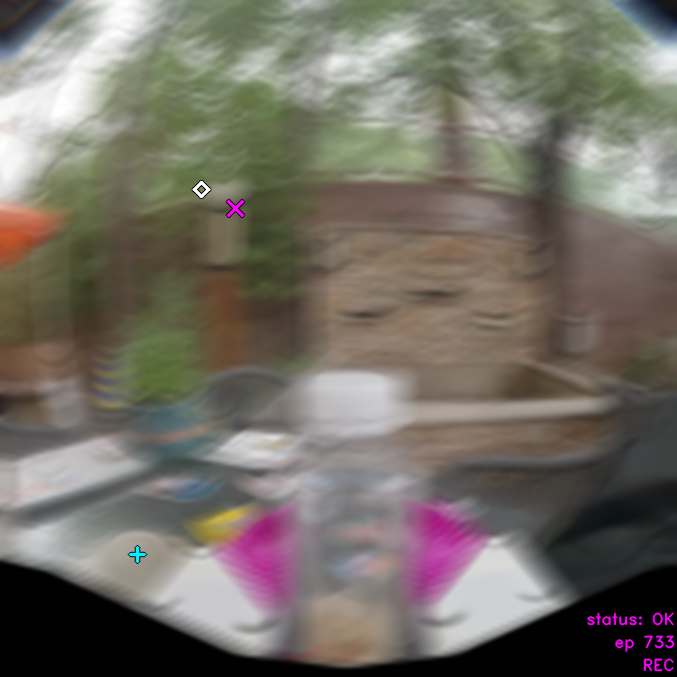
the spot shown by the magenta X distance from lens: 2.55 m.
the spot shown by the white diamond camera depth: 2.84 m.
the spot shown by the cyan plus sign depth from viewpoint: 0.20 m.
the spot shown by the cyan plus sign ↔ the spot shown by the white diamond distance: 3.35 m.
